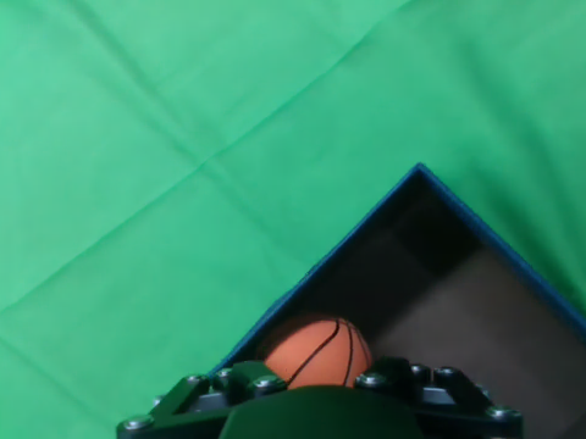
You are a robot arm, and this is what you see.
point (161,133) camera range - 34.4 centimetres
farther one between the orange ball at (319,351) and point (490,385) - point (490,385)
viewer distance to point (6,317) - 36.0 centimetres
point (490,385)–the orange ball at (319,351) distance - 10.7 centimetres
point (208,143) depth - 33.7 centimetres
depth of point (431,360) - 29.8 centimetres
farthest of point (9,243) and point (392,188) - point (9,243)
